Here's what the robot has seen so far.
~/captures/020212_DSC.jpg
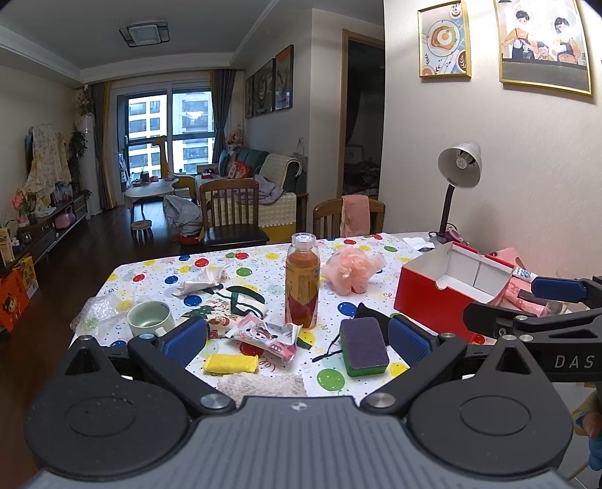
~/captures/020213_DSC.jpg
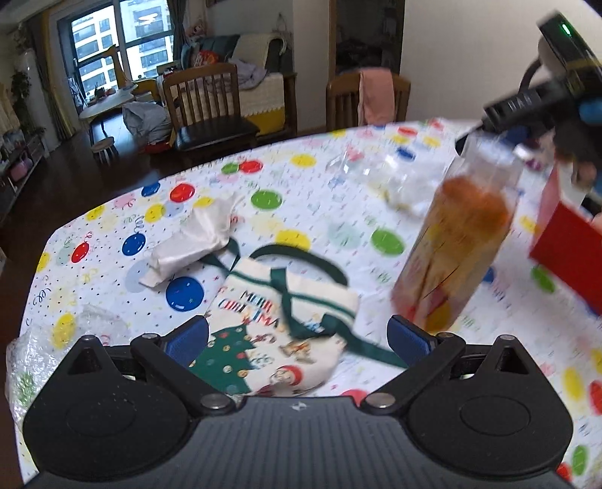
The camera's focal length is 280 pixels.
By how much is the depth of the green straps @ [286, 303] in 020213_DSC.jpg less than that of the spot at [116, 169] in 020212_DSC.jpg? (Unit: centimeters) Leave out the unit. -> 377.7
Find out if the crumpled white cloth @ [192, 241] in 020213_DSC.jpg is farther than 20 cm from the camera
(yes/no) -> yes
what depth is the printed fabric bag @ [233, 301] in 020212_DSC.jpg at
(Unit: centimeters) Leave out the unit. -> 56.9
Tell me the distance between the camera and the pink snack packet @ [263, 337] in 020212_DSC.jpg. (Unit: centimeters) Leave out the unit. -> 46.4
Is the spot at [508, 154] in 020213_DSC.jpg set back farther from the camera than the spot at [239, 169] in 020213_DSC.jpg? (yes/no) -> no
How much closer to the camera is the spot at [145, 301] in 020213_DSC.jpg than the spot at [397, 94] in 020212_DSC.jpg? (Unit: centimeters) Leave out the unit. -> 93.9
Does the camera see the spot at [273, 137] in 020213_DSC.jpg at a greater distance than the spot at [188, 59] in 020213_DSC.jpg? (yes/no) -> no
